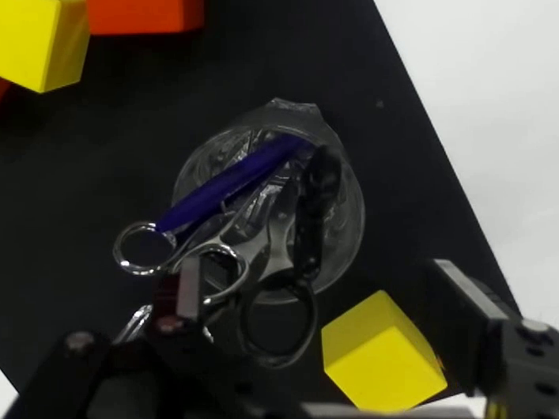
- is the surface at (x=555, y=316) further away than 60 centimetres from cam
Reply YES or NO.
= NO
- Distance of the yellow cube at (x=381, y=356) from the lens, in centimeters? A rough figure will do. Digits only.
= 31
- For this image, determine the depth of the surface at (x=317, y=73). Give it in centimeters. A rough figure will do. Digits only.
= 31
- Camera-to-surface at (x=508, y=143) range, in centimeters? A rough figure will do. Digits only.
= 32
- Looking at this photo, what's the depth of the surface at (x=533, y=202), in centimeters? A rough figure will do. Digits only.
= 33
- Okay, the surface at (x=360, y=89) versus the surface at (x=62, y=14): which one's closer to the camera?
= surface at (x=62, y=14)
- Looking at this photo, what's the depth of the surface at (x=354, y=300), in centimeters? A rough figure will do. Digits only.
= 36
